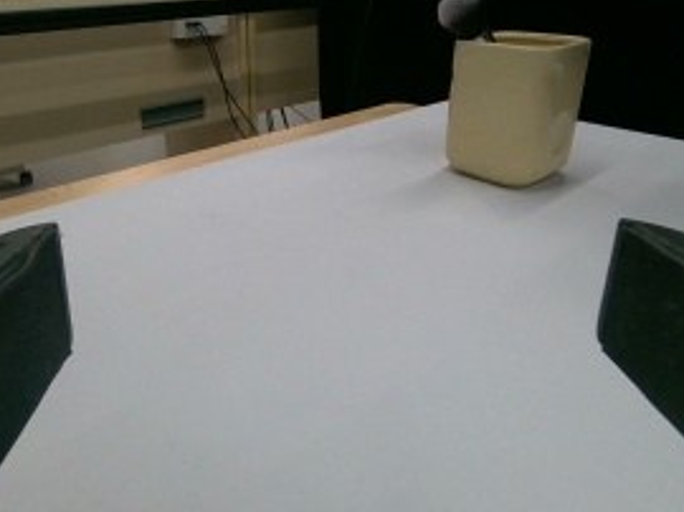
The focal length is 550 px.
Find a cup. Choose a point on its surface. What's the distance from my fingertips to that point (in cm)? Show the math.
Where the fingertips would meet: at (321, 244), depth ≈ 11.4 cm
Cup: at (518, 74), depth ≈ 39.4 cm
Forward = object depth − fingertip depth = 39.4 − 11.4 = 28.0 cm
Right of the fingertips ≈ 16.5 cm
Down from the fingertips ≈ -10.4 cm
Total distance = √(forward² + right² + down²) = √(28.0² + 16.5² + (-10.4)²) = 34.1 cm
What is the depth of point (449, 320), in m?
0.276
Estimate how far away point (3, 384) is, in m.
0.071
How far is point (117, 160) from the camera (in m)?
2.232
